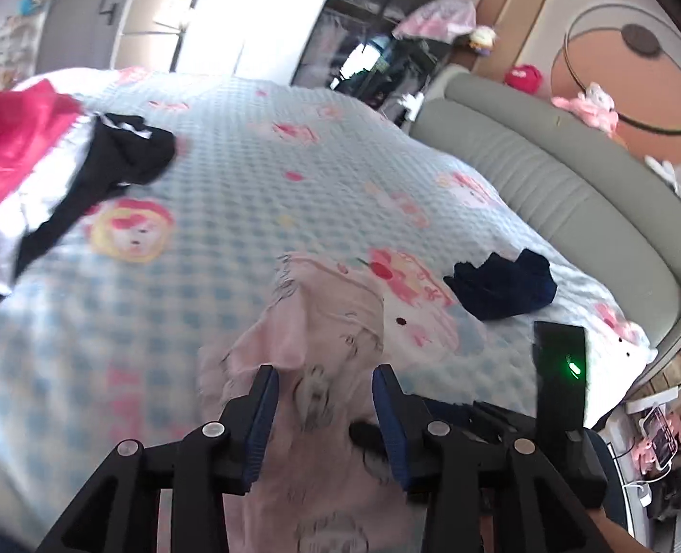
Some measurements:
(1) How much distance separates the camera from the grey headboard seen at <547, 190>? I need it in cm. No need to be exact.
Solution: About 78 cm.
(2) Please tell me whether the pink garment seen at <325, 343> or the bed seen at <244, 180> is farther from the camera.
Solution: The bed.
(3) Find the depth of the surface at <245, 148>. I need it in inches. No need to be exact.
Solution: About 22 in.
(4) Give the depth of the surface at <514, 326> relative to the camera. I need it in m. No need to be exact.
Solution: About 0.40 m.
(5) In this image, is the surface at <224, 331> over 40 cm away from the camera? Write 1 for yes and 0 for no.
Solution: 0
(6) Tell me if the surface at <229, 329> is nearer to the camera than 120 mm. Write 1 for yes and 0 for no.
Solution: 0
